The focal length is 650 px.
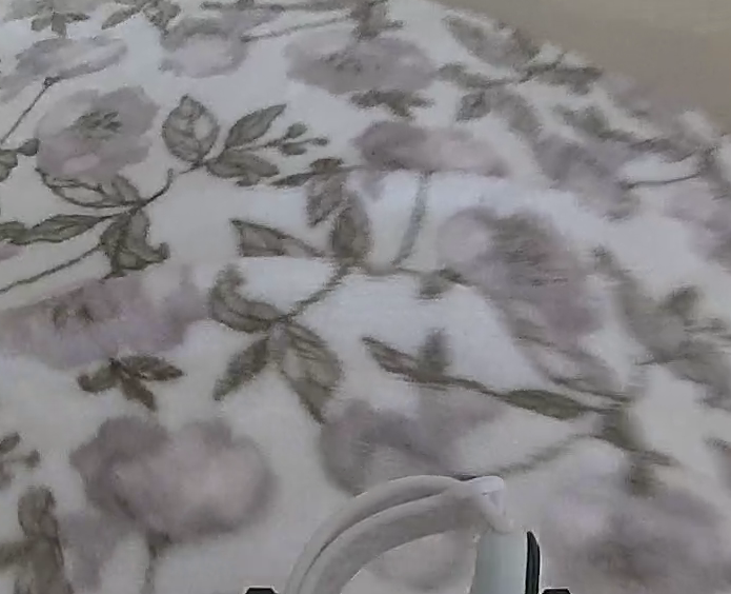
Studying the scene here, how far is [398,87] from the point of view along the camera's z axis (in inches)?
12.76

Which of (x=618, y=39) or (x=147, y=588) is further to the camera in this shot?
(x=618, y=39)

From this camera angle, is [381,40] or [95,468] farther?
[381,40]

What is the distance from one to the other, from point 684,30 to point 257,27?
0.845ft

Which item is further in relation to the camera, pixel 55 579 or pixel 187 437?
pixel 187 437

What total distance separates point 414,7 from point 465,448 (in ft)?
0.93

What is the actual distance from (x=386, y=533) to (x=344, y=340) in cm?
11.8

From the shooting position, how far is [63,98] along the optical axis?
0.31 m

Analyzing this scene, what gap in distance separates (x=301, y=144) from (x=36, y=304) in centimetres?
13.7

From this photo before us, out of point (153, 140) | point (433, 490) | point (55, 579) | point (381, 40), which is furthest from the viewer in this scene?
point (381, 40)

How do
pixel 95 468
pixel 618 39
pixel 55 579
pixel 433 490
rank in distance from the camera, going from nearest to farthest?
pixel 433 490 → pixel 55 579 → pixel 95 468 → pixel 618 39

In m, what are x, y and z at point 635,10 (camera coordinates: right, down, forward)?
(0.163, -0.190, 0.357)

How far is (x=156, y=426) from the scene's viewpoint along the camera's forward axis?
0.21 metres

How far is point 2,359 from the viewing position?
20.9 cm

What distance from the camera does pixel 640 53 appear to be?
0.38m

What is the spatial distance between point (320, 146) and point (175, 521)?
177 mm

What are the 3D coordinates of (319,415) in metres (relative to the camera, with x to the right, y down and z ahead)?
(-0.016, 0.040, 0.216)

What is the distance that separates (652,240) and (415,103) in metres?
0.13

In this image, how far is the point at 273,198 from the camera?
0.885 feet

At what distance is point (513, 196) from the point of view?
0.923ft

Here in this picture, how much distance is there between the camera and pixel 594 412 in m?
0.23

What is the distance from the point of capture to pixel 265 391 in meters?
0.22

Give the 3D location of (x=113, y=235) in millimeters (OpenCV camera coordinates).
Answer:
(-104, -29, 254)
